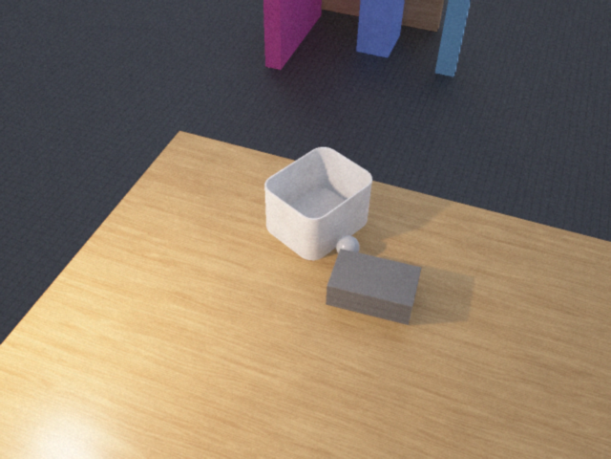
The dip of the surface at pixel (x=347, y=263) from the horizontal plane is 0°.
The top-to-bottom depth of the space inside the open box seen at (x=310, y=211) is 10 centimeters.
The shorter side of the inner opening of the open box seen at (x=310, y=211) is 13 centimeters.
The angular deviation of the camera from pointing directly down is 44°.
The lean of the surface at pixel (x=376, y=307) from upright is 0°.
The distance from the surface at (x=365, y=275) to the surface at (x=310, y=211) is 22 centimeters.
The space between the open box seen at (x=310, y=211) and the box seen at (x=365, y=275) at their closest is 4 centimeters.
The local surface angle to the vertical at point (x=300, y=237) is 0°.
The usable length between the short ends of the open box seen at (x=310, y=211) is 16 centimeters.
